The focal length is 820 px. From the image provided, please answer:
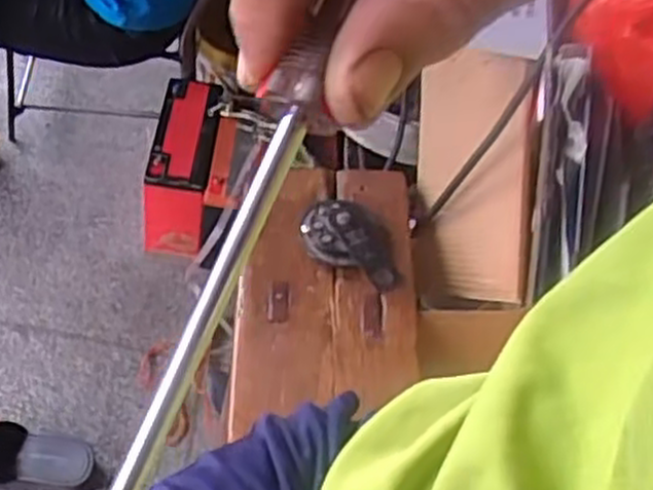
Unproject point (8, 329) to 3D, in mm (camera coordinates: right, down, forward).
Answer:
(-427, 114, 1047)

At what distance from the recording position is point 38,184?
3.938 ft

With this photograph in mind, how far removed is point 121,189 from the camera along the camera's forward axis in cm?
123.4

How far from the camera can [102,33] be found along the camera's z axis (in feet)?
3.204

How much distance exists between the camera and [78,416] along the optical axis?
99.3cm

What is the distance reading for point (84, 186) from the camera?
47.30 inches

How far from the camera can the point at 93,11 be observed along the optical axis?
0.943 metres

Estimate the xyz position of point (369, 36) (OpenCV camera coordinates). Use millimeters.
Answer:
(7, -40, 163)

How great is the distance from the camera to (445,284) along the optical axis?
2.591 feet

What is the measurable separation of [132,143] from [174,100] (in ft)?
0.626

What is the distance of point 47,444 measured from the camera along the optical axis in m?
0.923

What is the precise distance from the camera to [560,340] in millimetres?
389

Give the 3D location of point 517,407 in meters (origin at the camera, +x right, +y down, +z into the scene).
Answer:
(0.078, 0.069, 0.376)
